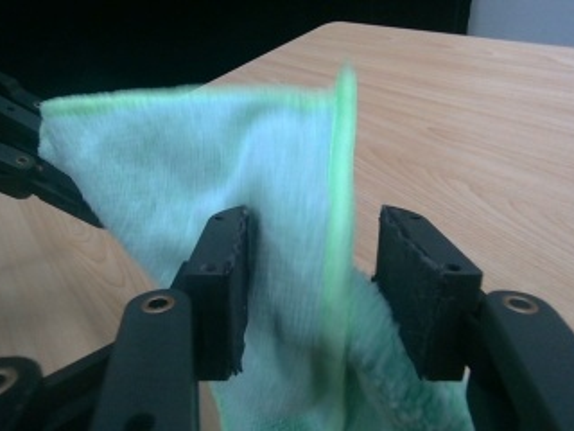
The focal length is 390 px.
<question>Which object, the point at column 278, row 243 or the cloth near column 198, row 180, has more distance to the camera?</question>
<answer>The cloth near column 198, row 180.</answer>
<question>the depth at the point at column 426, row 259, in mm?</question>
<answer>76 mm.</answer>
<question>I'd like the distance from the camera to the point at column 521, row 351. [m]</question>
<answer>0.056 m.</answer>
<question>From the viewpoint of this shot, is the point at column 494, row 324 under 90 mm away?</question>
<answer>Yes.</answer>
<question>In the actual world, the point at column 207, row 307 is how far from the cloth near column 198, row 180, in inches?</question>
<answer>2.7 in.</answer>
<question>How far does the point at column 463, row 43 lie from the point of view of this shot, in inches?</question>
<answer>19.1 in.</answer>
